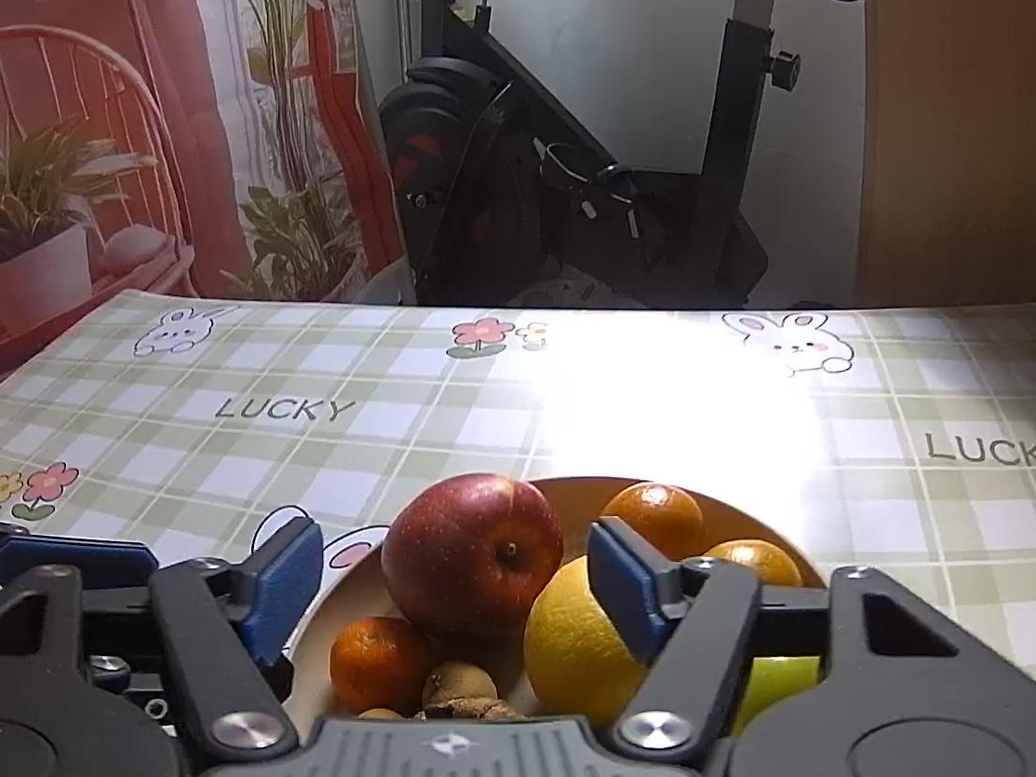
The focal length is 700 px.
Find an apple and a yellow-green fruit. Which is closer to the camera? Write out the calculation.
Apple: at (474, 550), depth ≈ 22.4 cm
Yellow-green fruit: at (577, 663), depth ≈ 18.4 cm
Compare the depths: 18.4 < 22.4
Closer: yellow-green fruit
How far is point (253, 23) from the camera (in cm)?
89.7
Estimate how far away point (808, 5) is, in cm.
94.1
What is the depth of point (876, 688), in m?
0.056
